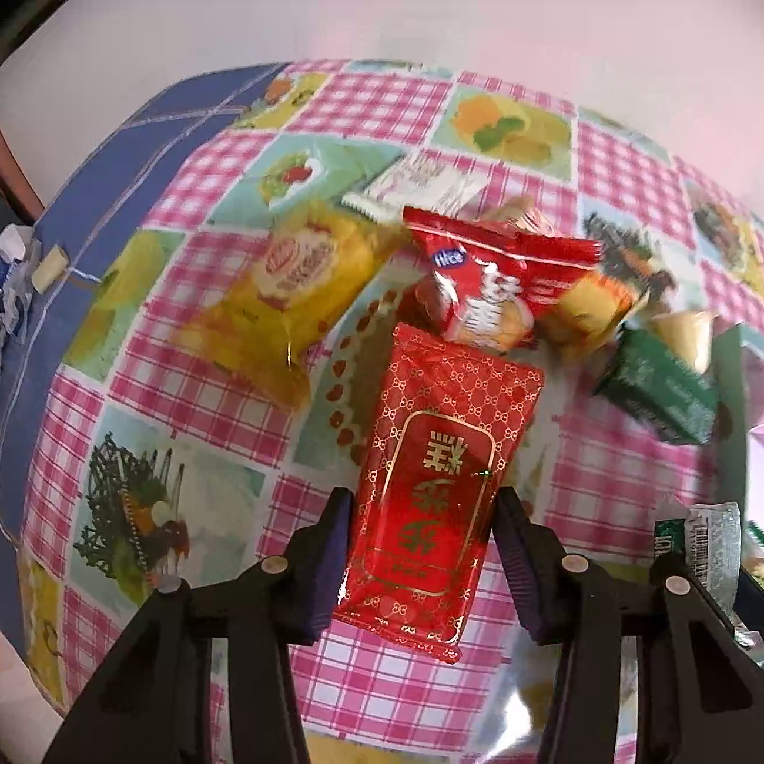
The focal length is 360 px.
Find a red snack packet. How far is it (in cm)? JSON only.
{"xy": [455, 409], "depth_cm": 12.0}
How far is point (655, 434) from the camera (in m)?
0.168
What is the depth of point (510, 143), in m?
0.227
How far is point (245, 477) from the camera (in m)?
0.150
